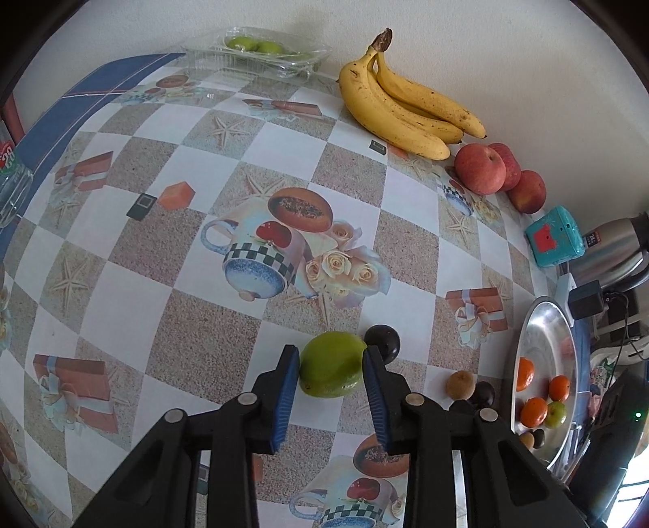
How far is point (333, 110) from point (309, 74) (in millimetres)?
59

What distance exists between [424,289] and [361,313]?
2.54 inches

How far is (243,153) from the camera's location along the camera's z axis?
190 millimetres

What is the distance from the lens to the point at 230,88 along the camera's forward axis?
221mm

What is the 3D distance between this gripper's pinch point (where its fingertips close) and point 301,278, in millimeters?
62

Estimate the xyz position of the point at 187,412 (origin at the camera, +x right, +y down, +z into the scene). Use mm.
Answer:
(-88, 78, 123)

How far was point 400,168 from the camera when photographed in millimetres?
240

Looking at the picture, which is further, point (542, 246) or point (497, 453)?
point (542, 246)

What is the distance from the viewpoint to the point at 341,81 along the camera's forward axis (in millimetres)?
219

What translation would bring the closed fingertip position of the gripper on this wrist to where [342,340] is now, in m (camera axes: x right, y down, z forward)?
(0.008, -0.005, 0.003)

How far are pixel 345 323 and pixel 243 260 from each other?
0.08m

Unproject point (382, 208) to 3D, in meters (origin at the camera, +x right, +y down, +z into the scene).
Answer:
(0.048, -0.070, 0.213)

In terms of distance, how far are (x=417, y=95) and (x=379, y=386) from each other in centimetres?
33.0

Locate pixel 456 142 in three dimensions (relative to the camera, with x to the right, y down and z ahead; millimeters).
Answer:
(177, -199, 272)

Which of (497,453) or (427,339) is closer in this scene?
(497,453)

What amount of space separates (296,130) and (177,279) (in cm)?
18.2

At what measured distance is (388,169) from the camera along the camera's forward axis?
233mm

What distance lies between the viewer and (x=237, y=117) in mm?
200

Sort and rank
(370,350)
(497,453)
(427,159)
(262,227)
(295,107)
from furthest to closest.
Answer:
(427,159)
(295,107)
(262,227)
(370,350)
(497,453)

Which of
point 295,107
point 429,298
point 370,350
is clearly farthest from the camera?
point 295,107

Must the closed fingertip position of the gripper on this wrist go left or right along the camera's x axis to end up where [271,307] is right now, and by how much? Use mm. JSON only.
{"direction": "left", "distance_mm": 38}

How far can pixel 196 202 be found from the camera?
0.545 feet

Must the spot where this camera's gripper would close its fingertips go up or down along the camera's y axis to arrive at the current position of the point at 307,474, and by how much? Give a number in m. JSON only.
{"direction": "down", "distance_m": 0.089}

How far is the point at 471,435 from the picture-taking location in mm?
62

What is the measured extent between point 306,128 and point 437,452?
0.898 ft

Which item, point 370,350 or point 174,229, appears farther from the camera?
point 174,229

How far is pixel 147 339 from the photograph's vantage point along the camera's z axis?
128mm
